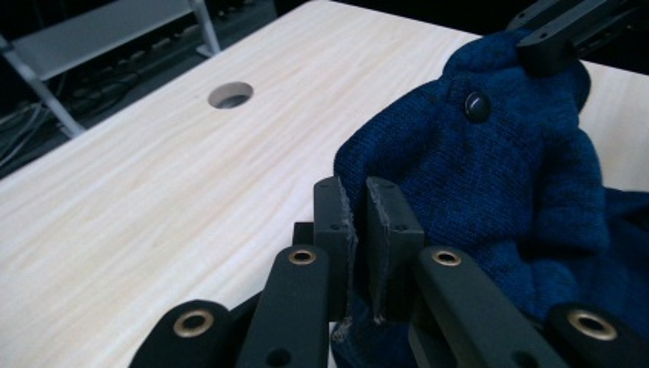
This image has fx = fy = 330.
* **measured depth of the knit seen at (x=496, y=177):** 10.6 centimetres.
* **measured depth of the point at (x=23, y=126):** 149.8 centimetres.
* **measured depth of the point at (x=397, y=71):** 36.5 centimetres.
* **measured depth of the point at (x=577, y=267):** 12.3 centimetres.
* **measured depth of the point at (x=164, y=152):** 31.1 centimetres.
